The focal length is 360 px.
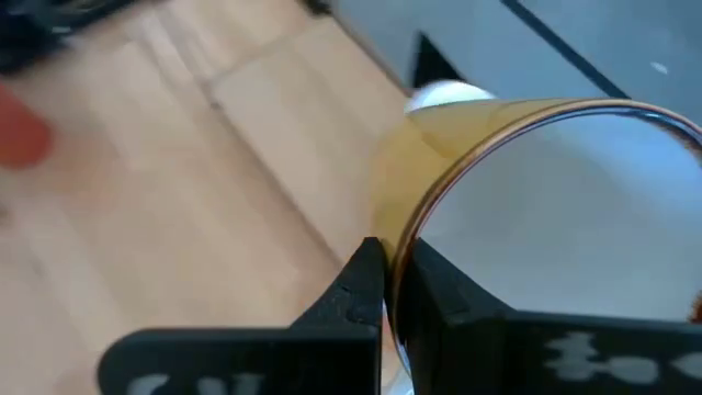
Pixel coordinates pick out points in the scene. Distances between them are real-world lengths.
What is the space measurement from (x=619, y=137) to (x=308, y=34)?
446mm

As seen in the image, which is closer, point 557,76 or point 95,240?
point 95,240

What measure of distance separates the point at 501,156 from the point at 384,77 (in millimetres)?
372

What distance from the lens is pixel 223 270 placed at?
423 millimetres

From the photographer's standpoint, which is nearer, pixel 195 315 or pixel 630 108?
pixel 630 108

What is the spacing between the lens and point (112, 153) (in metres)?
0.466

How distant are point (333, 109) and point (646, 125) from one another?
367 mm

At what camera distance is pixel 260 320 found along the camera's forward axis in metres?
0.408

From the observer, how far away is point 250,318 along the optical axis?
0.408 metres

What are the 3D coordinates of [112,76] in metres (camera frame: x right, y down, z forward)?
(-0.342, -0.176, 0.503)

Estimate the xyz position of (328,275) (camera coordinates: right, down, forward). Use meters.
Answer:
(-0.027, 0.093, 0.427)

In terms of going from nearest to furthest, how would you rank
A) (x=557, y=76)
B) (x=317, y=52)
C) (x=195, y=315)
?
(x=195, y=315) < (x=317, y=52) < (x=557, y=76)

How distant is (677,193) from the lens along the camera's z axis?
127mm

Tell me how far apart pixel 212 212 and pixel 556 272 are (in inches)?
15.70

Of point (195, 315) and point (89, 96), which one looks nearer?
point (195, 315)

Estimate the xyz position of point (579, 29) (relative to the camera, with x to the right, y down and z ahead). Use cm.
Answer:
(104.8, -77.8, 160.9)

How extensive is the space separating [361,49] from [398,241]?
443 millimetres

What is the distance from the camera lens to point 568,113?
0.330 ft

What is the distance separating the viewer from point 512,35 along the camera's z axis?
5.144 ft

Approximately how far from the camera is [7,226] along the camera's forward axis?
429 millimetres

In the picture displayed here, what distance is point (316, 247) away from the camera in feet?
1.434

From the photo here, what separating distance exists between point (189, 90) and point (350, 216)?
0.303 m

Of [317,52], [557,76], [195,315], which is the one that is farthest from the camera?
[557,76]
